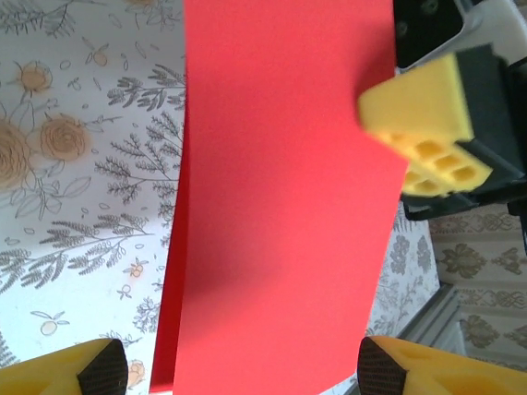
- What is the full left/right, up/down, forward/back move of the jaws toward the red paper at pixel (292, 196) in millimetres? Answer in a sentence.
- That's 18 mm to the right, 24 mm up and 50 mm forward.
